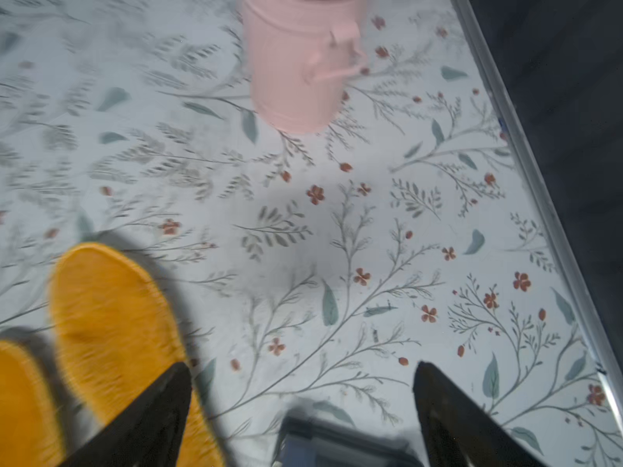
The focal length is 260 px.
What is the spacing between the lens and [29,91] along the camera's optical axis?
0.239 metres

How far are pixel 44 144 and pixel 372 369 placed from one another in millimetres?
339

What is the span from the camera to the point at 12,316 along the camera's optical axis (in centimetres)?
19.6

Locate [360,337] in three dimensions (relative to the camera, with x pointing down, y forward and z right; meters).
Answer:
(0.079, 0.217, 0.040)

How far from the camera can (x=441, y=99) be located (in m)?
0.291

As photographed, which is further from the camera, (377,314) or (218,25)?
(218,25)

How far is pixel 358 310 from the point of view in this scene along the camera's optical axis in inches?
8.75

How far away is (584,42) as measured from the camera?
9.85 inches

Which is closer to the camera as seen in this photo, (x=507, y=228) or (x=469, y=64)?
(x=507, y=228)

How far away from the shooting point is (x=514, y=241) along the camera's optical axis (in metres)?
0.256

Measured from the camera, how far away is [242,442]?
0.623ft

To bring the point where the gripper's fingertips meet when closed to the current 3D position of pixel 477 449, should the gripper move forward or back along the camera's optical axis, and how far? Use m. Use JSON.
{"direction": "back", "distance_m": 0.025}

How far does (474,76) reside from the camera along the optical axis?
0.305 metres

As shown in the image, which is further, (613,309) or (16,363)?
(613,309)

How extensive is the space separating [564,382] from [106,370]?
0.362 meters

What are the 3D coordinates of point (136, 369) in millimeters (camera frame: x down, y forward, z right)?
(91, 186, -126)

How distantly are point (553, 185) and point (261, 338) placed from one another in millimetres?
343

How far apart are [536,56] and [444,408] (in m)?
0.375

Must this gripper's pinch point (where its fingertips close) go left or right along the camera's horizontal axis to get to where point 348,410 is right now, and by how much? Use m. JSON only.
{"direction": "right", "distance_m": 0.029}

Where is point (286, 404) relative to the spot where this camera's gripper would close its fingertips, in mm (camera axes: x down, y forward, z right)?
(71, 103, -17)

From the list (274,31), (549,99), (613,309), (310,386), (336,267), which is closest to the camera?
(274,31)

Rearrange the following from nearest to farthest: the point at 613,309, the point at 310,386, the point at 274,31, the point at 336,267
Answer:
the point at 274,31 → the point at 310,386 → the point at 336,267 → the point at 613,309

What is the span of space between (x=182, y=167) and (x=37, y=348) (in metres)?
0.170

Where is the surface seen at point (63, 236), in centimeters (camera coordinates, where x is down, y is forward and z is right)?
(0.2, 21.2, -20.6)

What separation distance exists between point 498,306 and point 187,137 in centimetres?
31.9

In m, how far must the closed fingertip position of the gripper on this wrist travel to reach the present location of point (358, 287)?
0.138

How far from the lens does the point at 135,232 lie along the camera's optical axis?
0.720 feet
